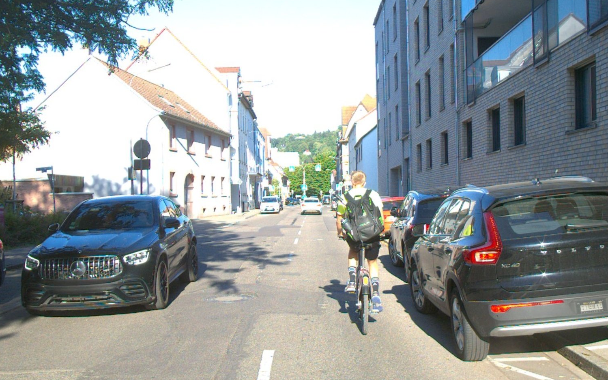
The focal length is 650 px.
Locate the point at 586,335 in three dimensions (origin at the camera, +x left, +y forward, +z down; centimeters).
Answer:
(-298, 690, 146)

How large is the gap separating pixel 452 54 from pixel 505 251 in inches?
776

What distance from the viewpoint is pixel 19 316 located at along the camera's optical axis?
9289 millimetres

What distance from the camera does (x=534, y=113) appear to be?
15608 millimetres

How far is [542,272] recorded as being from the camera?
18.2 feet

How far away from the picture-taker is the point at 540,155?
15.3m

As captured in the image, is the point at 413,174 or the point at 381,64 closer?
the point at 413,174

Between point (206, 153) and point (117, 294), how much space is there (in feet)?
142

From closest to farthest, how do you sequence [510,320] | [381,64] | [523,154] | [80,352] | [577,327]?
1. [510,320]
2. [80,352]
3. [577,327]
4. [523,154]
5. [381,64]

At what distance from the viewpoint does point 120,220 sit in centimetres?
1152

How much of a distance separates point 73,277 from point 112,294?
581 millimetres

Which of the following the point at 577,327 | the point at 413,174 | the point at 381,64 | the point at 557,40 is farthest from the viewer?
the point at 381,64

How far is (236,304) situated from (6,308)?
3.68 metres

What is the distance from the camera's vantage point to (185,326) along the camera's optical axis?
811cm

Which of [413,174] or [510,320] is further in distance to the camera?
[413,174]

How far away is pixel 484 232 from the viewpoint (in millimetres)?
5999

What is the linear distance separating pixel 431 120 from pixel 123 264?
21428 millimetres

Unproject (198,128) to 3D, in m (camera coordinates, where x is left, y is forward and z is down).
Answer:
(8.00, 49.95, -4.45)

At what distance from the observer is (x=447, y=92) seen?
25.2m

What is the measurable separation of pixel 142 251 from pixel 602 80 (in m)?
8.65

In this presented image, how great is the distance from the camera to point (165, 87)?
57.4 m

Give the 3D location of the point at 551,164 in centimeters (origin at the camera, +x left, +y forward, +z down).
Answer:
(-550, 1460, -53)

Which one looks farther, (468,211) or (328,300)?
(328,300)
